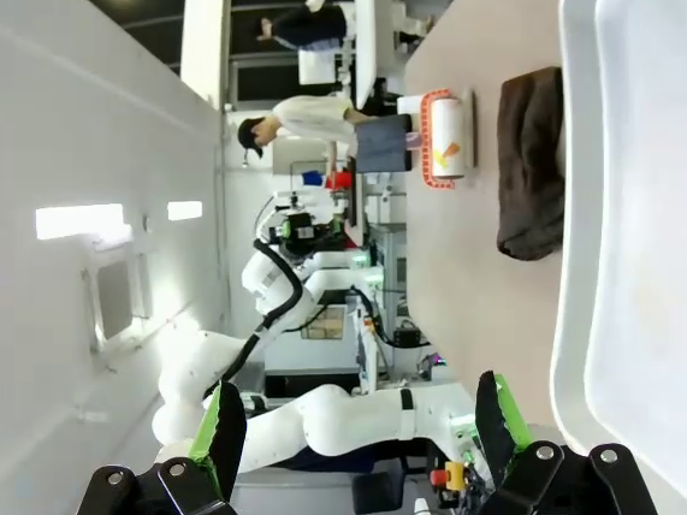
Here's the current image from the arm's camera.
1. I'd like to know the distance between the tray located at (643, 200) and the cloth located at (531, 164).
13.7 cm.
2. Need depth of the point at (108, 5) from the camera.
463.4 cm.
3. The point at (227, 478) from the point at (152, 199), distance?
376.4 cm.
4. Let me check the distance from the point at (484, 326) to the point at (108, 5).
631.5 cm.
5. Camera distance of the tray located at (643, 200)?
23.7 cm.
